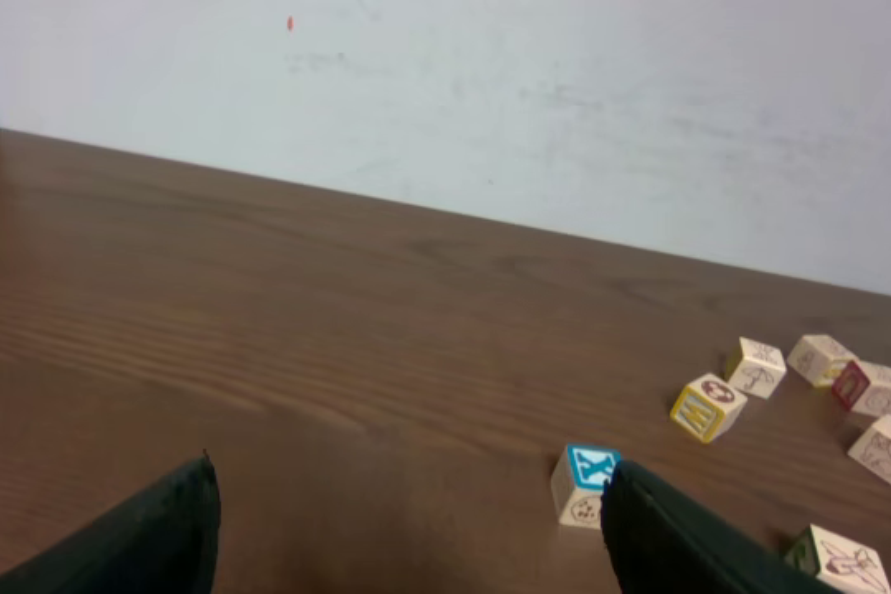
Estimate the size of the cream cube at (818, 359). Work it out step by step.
Actual size ≈ 3.6 cm
Endpoints: (804, 375), (835, 341)
Size in pixels = √((835 − 804)² + (375 − 341)²) = 46 px
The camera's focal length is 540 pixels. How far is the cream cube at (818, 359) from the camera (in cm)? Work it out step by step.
Distance from the camera = focal length × actual size / size in pixels = 540 × 3.6 / 46 = 42.3 cm
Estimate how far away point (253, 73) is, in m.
0.557
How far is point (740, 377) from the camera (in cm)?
40.0
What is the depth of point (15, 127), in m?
0.629
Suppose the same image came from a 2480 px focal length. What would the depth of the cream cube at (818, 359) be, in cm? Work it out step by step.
Distance from the camera = focal length × actual size / size in pixels = 2480 × 3.6 / 46 = 194.1 cm
